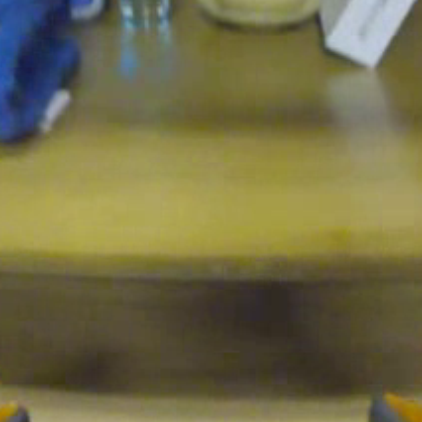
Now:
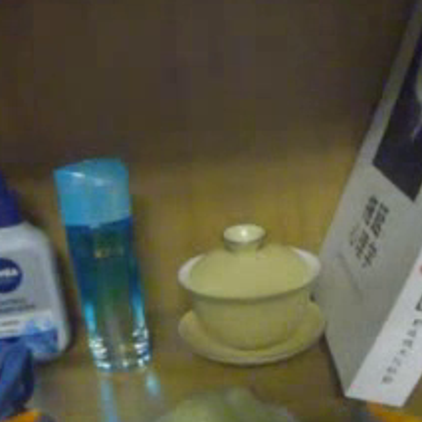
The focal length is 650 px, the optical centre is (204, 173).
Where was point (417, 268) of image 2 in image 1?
out of view
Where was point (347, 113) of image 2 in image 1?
out of view
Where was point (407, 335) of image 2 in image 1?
out of view
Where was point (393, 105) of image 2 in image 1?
out of view
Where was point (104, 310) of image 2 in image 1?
out of view
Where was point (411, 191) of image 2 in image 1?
out of view
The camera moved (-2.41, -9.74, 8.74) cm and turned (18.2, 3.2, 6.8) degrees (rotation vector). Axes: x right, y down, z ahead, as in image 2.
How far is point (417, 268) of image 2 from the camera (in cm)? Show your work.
Match in image 1: out of view, so can't triangulate
Depth by eye ~ 28.1 cm
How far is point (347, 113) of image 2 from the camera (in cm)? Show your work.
Match in image 1: out of view, so can't triangulate
Depth by eye ~ 43.0 cm
